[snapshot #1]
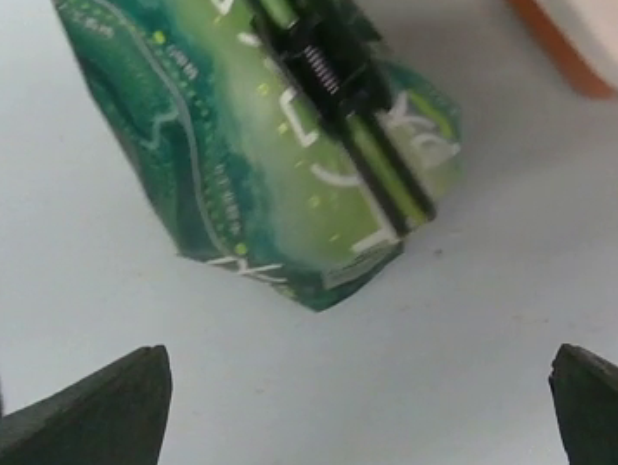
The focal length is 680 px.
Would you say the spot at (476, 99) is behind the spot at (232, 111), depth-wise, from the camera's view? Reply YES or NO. YES.
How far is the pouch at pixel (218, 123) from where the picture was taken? 239 millimeters.
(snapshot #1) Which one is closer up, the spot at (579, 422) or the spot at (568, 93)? The spot at (579, 422).
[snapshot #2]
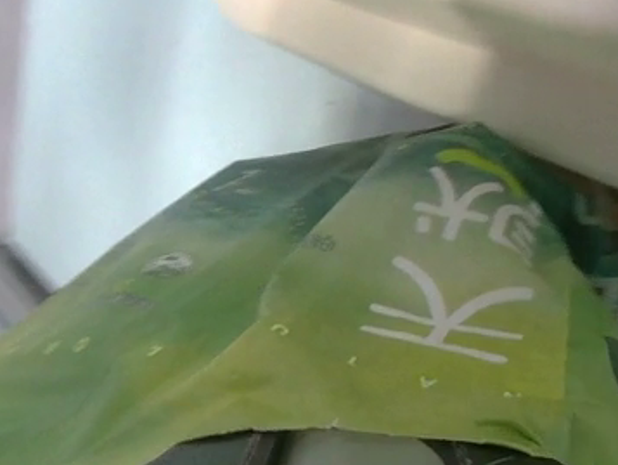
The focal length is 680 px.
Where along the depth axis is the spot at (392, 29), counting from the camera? 209 millimeters.
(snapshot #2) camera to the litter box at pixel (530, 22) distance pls 120 millimeters.
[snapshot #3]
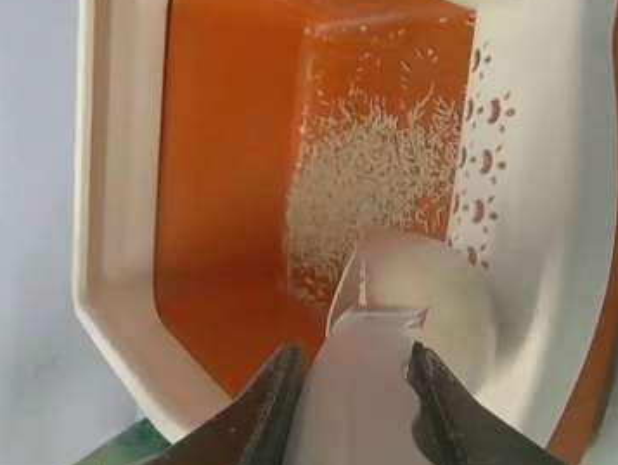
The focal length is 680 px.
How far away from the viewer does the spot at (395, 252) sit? 190 millimeters.
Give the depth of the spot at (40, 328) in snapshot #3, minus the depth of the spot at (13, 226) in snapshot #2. 236 millimeters.
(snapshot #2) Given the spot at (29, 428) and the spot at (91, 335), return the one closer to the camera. The spot at (29, 428).
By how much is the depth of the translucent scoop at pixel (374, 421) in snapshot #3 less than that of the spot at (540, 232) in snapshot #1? 262 millimeters.
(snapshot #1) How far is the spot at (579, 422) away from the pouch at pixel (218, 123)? 160 millimeters.
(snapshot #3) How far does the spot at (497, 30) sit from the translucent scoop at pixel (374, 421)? 143 millimeters.
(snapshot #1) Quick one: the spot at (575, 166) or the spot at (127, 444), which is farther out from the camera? The spot at (575, 166).
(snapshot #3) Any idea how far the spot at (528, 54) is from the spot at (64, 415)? 937 millimeters.
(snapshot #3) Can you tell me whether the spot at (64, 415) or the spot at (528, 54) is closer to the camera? The spot at (528, 54).
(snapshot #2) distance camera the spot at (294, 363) 113 millimeters.
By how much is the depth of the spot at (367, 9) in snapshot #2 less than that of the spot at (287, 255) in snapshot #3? 343 millimeters.
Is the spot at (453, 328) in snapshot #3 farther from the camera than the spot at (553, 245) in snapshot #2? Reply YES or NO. YES.
